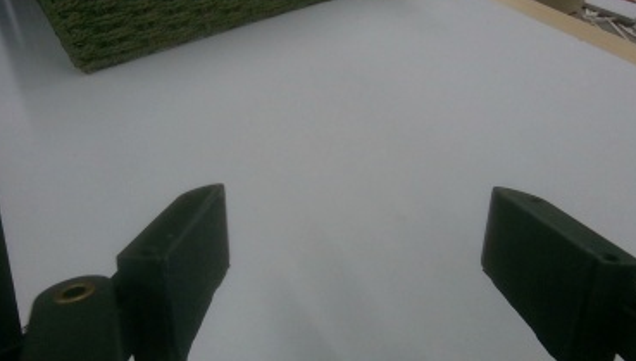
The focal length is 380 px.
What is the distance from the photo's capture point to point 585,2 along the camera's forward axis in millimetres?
1964

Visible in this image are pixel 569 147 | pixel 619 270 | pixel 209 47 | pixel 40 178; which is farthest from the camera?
pixel 209 47

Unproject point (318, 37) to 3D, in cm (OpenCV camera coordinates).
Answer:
(0.0, -13.9, 36.3)

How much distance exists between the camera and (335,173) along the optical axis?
24.8 centimetres

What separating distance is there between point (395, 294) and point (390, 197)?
0.064 metres

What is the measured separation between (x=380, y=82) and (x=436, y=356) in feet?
0.718

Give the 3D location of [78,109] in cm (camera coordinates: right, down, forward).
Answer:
(-18.2, -5.4, 28.4)

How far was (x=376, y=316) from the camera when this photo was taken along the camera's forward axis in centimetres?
18.6

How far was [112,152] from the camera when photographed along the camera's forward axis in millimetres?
256

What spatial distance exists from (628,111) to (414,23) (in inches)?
8.11

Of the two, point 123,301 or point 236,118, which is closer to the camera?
point 123,301

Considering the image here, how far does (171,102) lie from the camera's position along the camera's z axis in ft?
0.958

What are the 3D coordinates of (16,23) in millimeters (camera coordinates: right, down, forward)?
(-294, -153, 366)

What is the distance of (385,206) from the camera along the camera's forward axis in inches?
9.08

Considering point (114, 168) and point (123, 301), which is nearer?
point (123, 301)

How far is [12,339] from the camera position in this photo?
0.176 metres

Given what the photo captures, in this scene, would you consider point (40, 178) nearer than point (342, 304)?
No

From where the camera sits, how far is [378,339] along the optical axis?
0.179 m

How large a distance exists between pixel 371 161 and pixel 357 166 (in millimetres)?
11

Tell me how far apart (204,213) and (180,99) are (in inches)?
9.39

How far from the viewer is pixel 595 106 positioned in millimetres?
304

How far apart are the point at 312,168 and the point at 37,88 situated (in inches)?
9.29

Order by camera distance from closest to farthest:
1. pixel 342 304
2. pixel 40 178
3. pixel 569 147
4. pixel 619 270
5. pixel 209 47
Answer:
pixel 619 270
pixel 342 304
pixel 40 178
pixel 569 147
pixel 209 47
